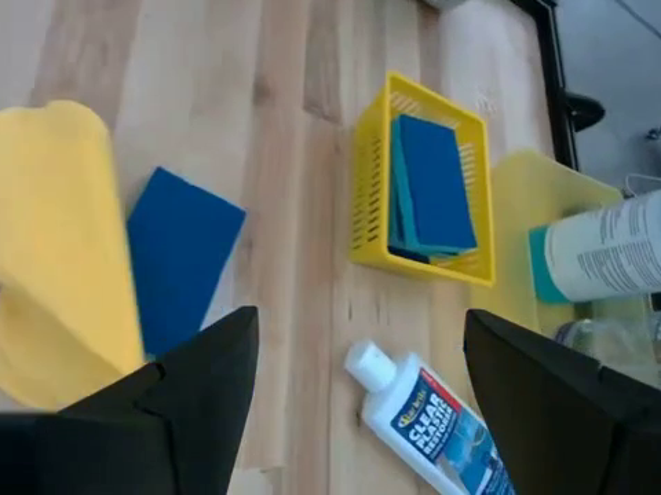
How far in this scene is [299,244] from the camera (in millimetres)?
329

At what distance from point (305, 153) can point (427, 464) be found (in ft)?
0.801

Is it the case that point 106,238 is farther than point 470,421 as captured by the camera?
No

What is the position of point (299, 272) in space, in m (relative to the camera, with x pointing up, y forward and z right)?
(-0.018, 0.323, -0.022)

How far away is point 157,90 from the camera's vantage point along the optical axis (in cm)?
29.7

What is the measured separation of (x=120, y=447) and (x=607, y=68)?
367.0 cm

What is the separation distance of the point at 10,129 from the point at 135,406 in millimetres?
234

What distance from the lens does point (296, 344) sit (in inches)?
12.14

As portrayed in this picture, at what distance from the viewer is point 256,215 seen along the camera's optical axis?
316mm

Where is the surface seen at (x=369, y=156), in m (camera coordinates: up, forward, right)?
(0.070, 0.346, 0.030)

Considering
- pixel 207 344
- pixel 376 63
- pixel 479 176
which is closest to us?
pixel 207 344

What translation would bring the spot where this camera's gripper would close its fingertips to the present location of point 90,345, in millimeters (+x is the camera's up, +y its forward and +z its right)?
(-27, 96, -120)

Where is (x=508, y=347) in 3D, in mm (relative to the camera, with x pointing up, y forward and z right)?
(-19, 84, 33)

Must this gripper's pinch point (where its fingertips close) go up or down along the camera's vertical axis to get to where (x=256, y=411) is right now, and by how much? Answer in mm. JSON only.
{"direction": "down", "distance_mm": 85}

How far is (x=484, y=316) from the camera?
0.321ft

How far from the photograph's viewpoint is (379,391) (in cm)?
30.7

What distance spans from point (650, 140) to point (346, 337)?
11.687ft

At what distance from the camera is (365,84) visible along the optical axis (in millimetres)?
410

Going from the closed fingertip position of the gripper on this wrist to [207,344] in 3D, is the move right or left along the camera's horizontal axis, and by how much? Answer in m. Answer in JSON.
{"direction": "left", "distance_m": 0.031}

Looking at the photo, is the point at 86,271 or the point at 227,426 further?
the point at 86,271

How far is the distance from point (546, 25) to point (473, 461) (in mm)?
580

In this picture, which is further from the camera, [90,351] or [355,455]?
[355,455]

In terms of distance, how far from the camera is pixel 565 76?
0.595 metres

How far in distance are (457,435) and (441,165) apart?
20.2 centimetres

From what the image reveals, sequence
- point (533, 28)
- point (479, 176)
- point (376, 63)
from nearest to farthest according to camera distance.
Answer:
1. point (479, 176)
2. point (376, 63)
3. point (533, 28)

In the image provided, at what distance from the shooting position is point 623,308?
1.543ft

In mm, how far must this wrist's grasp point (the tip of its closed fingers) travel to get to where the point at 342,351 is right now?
225
